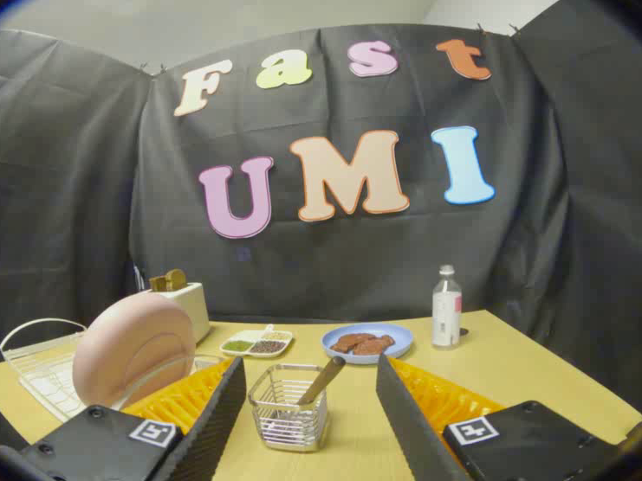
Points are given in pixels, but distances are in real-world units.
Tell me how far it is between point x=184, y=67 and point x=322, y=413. 164 centimetres
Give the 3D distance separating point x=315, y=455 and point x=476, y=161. 94 centimetres
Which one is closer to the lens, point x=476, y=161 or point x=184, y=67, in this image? point x=476, y=161
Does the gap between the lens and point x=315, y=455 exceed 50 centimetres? no
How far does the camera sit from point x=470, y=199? 78 centimetres
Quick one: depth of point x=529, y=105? 67 centimetres
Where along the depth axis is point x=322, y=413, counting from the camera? 28 centimetres
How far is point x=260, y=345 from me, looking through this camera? 59 centimetres
